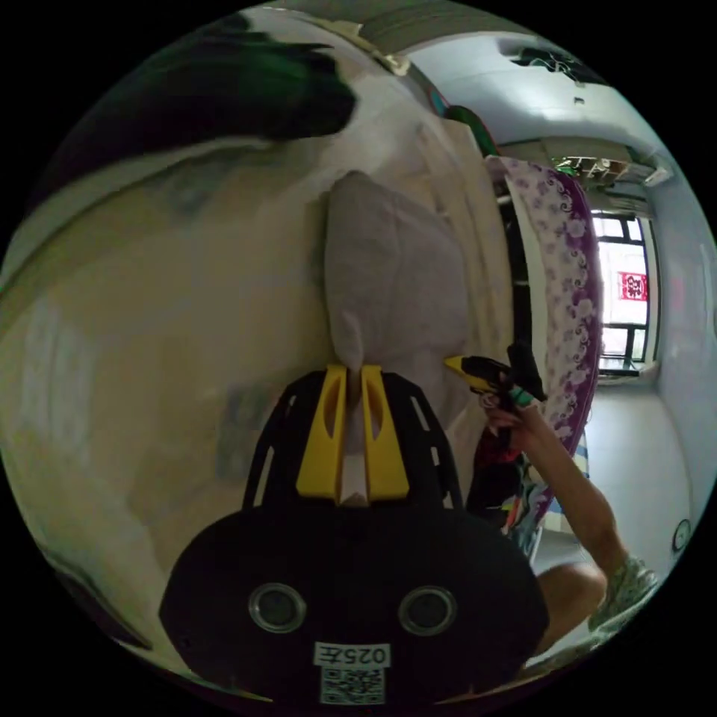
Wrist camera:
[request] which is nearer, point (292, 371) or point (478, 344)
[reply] point (292, 371)
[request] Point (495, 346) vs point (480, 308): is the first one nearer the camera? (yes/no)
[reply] no
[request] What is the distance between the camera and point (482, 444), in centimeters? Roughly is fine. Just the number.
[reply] 70
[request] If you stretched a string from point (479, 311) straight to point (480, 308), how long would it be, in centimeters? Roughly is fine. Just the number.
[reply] 2
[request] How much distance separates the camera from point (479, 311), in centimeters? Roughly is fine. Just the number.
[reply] 54
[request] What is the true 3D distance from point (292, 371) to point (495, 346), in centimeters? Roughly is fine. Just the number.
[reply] 81
